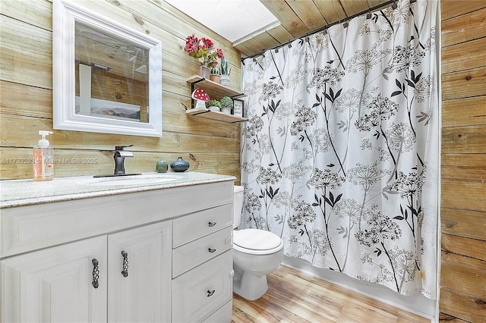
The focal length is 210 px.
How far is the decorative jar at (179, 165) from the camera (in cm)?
152.9
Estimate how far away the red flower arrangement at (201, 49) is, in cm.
165.1
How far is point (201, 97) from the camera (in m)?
1.665
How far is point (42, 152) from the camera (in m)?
0.979
